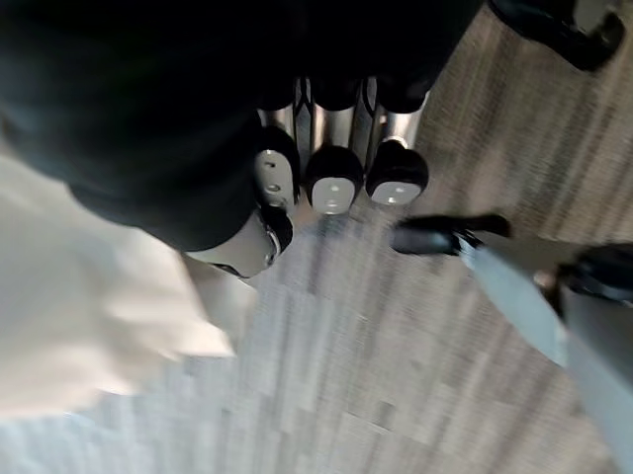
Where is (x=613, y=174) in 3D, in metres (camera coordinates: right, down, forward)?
(0.489, -0.120, 0.471)

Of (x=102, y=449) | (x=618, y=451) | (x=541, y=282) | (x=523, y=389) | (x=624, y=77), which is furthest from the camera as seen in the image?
(x=102, y=449)

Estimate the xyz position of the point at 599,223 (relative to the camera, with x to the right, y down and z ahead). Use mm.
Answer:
(491, -42, 498)

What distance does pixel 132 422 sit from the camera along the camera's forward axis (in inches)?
43.42

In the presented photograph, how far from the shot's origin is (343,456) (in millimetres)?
824

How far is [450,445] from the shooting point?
713mm

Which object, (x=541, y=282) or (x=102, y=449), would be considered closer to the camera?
(x=541, y=282)

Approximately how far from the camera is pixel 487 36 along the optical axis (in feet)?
1.487

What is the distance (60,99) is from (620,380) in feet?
0.782

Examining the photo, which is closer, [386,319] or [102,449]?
[386,319]

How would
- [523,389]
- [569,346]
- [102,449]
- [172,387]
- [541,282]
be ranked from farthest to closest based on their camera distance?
[102,449], [172,387], [523,389], [541,282], [569,346]

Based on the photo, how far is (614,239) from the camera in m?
0.498

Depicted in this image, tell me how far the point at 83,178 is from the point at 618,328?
0.834ft

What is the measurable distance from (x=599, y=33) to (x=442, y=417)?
2.432ft

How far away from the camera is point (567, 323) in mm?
185

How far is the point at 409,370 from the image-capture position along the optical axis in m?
0.672

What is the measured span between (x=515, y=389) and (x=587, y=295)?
572 millimetres

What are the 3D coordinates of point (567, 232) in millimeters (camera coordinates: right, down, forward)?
(448, -28, 515)

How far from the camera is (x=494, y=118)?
488 mm

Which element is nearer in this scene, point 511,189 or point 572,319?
point 572,319

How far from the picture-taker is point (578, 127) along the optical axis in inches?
18.30

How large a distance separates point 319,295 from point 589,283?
1.670 feet

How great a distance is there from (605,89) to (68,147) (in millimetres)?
655
